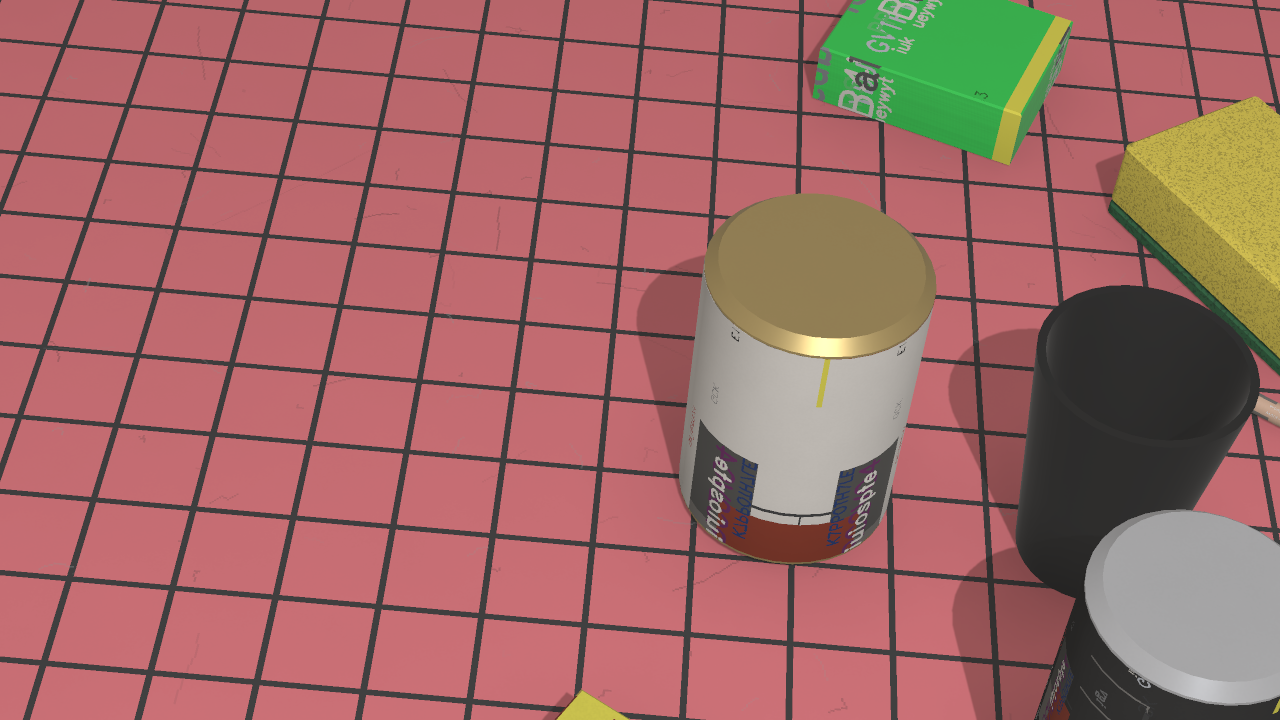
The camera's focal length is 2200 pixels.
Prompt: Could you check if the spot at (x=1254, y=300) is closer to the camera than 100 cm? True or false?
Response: True

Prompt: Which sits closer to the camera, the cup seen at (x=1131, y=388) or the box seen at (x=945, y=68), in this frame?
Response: The cup

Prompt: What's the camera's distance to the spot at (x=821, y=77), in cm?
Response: Approx. 91.2 cm

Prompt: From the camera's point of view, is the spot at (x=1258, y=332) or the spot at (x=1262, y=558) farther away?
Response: The spot at (x=1258, y=332)

